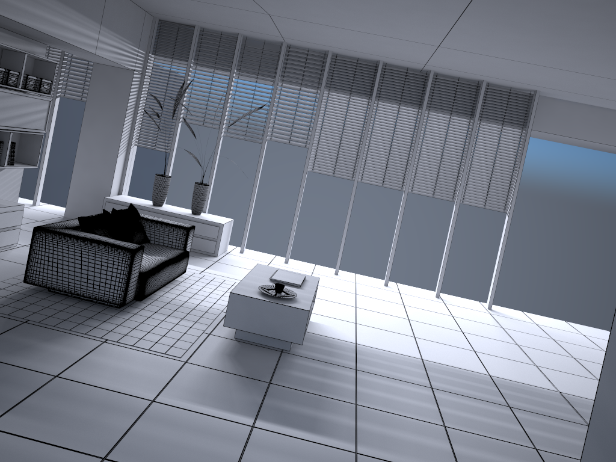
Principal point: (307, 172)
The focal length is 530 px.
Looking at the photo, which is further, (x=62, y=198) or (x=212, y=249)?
(x=62, y=198)

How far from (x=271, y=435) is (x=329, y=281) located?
4.03 metres

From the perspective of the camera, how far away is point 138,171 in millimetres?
18242

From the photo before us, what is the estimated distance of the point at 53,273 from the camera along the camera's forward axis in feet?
14.3

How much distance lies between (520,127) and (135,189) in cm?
1419

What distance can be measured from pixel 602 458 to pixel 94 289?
3.99 meters

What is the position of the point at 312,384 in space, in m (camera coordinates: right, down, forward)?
(0.03, 1.51, 3.76)

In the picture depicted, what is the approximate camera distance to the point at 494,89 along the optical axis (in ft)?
24.1

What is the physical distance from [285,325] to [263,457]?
1.44 meters

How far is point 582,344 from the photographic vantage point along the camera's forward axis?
21.1 feet

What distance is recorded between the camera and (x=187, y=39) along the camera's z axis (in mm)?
7689

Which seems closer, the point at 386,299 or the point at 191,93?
the point at 386,299

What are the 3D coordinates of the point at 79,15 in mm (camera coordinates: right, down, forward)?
(-2492, -1704, 5787)

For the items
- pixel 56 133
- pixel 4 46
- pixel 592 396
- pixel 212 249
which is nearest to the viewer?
pixel 592 396

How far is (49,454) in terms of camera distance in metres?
2.44

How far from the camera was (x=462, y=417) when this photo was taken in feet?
12.3

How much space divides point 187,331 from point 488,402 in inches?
95.2

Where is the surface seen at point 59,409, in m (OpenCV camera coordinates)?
(-1.32, 1.26, 2.81)

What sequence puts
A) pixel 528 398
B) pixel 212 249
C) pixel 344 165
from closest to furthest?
pixel 528 398 < pixel 212 249 < pixel 344 165

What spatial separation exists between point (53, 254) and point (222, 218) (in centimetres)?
321

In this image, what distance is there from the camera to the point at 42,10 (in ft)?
16.9

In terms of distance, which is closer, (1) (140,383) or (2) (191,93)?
(1) (140,383)

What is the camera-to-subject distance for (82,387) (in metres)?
3.09
